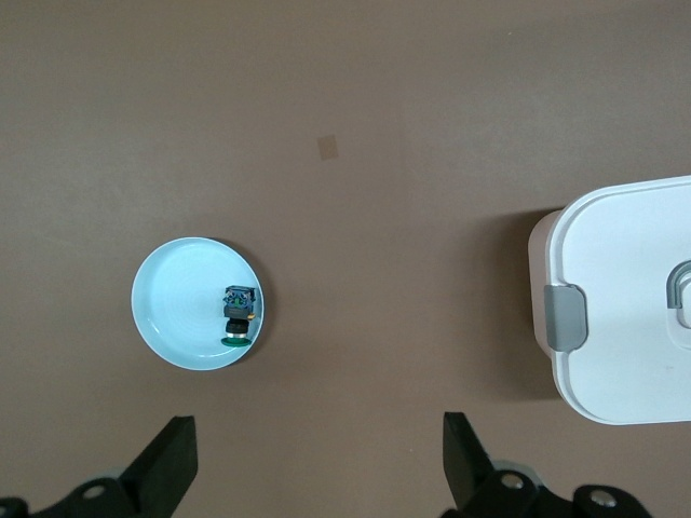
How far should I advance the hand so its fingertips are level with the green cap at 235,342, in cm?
38.0 centimeters.
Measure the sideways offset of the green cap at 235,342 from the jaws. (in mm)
Left by 139 millimeters.
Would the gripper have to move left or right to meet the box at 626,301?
Right.
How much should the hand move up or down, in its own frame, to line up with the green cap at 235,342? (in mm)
Down by 75 millimeters.
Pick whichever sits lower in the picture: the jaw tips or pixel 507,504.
Pixel 507,504.
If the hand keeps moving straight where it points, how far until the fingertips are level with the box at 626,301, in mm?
229 millimeters.
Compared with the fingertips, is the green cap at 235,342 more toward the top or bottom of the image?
Top.
